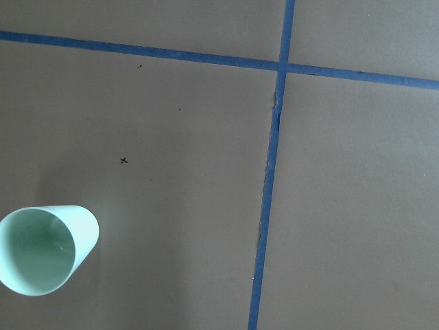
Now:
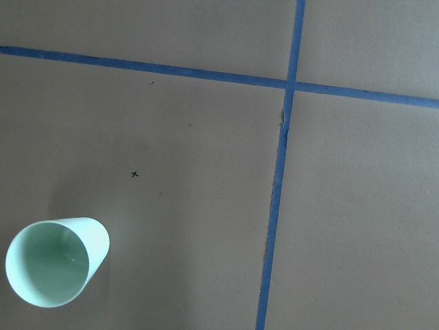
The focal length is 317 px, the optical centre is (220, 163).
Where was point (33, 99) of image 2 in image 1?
[18, 84]
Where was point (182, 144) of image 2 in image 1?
[171, 129]
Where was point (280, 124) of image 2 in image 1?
[273, 108]
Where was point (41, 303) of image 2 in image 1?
[27, 291]
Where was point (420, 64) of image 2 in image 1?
[415, 43]
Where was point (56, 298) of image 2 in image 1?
[43, 287]
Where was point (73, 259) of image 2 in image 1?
[61, 248]
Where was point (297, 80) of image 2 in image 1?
[289, 61]
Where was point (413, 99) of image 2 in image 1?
[408, 80]
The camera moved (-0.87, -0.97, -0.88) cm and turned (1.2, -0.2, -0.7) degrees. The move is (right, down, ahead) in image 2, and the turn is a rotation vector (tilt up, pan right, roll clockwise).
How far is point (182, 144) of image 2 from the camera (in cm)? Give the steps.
In image 1: (171, 129)
Lens distortion: small
Corrected for the turn = (171, 129) rotated by (-1.2, 0.2, 0.7) degrees = (173, 135)
Disparity in x = 173 - 182 = -9 px, too small to triangulate
Estimated depth ~ 36.6 cm
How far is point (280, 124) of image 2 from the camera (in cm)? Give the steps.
In image 1: (273, 108)
Lens distortion: small
Corrected for the turn = (273, 108) rotated by (-1.2, 0.2, 0.7) degrees = (275, 115)
Disparity in y = 115 - 124 = -9 px, too small to triangulate
Estimated depth ~ 36.8 cm
